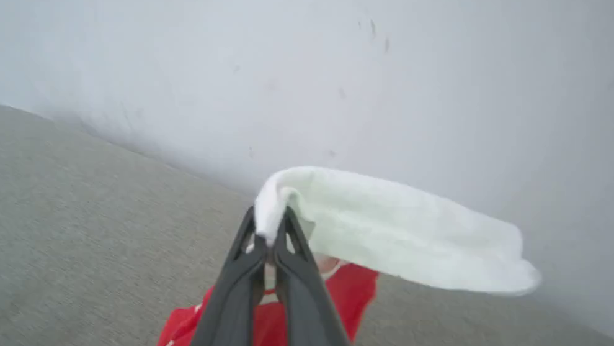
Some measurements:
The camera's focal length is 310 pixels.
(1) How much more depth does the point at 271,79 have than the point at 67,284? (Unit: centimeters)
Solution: 16.4 cm
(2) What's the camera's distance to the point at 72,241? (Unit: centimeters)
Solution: 28.7 cm
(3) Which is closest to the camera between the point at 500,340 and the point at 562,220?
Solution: the point at 500,340
